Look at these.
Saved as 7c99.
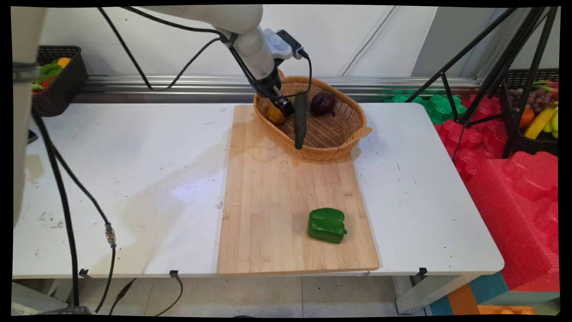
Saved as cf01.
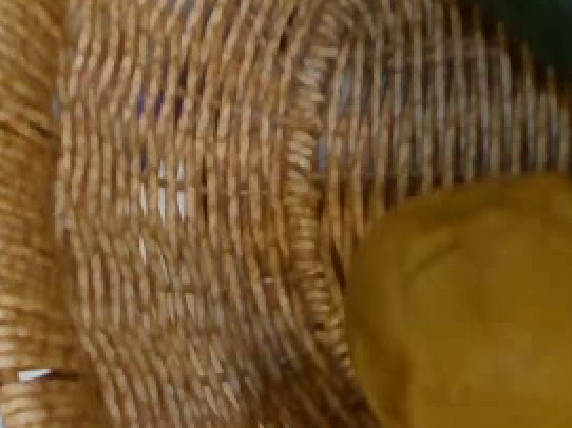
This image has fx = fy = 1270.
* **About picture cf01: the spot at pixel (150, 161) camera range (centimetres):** 27
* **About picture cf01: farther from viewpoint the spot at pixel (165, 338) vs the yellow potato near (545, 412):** spot at pixel (165, 338)
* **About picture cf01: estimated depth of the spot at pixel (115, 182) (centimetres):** 26
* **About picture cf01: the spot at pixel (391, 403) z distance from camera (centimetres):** 22
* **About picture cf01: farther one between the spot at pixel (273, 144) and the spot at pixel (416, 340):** spot at pixel (273, 144)
